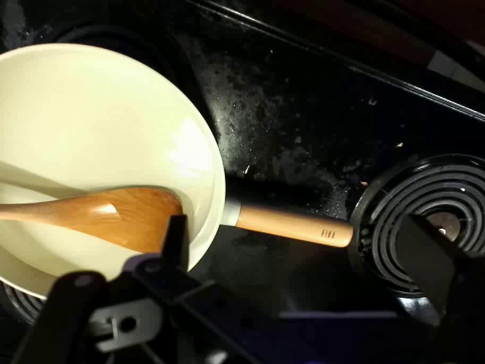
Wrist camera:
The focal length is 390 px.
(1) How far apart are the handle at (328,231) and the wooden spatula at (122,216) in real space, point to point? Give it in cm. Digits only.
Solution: 23.6
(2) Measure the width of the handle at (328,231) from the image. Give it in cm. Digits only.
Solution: 2.9
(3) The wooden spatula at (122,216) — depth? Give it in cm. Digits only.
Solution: 44.4
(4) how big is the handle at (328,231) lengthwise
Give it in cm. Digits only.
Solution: 13.7
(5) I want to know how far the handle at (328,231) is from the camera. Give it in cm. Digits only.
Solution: 44.6
